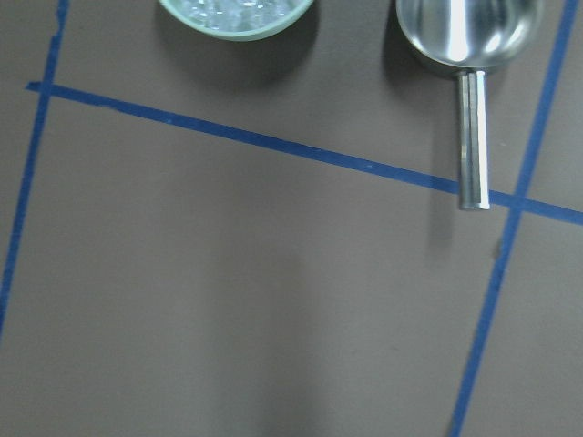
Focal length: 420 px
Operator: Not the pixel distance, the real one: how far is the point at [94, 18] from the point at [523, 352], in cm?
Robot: 44.4 centimeters
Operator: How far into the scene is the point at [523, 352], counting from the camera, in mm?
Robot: 321 millimeters
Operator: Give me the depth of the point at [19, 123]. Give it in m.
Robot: 0.376 meters
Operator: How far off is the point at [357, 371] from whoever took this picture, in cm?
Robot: 34.0 centimeters
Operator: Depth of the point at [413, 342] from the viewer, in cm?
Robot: 33.3 centimeters
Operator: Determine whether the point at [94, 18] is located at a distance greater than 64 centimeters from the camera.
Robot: nope
